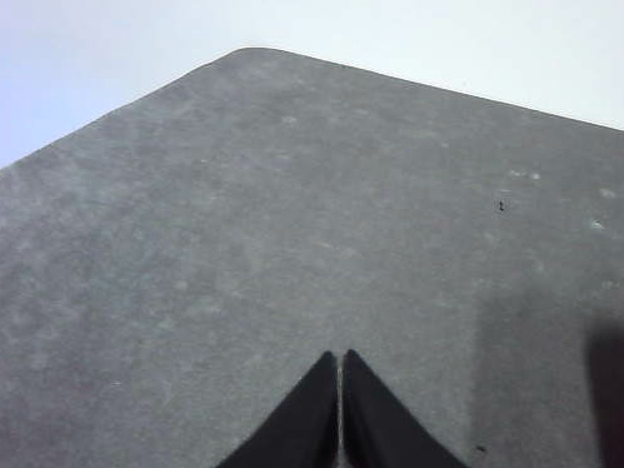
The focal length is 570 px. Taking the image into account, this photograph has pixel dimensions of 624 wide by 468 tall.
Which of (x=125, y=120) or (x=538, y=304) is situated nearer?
(x=538, y=304)

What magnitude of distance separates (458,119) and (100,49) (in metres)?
0.519

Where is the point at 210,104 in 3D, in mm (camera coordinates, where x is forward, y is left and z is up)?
(576, 101, 130)

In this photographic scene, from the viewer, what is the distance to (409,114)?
0.634 meters

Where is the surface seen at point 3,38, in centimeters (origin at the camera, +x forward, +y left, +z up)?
(85.1, 44.5, 28.3)

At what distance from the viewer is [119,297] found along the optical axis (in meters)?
0.323

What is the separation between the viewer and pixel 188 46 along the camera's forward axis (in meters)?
0.795

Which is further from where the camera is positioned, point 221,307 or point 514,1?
point 514,1

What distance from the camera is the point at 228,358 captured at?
0.970 ft

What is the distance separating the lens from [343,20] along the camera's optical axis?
724mm

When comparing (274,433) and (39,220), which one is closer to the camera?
(274,433)

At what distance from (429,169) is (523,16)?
0.283 m

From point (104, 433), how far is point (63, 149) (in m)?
0.273

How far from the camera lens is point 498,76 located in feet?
2.308

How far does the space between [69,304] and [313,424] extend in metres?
0.256

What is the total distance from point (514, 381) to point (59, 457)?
22.3cm

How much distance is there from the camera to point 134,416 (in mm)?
260

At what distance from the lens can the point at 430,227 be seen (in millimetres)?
430

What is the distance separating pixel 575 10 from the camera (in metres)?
0.640

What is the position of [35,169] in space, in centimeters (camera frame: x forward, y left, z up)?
(42.5, 19.9, 4.7)

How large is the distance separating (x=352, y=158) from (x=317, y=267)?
6.86 inches

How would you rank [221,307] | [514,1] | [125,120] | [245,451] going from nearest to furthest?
[245,451] < [221,307] < [125,120] < [514,1]

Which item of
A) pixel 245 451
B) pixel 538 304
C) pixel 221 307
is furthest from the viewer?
pixel 538 304
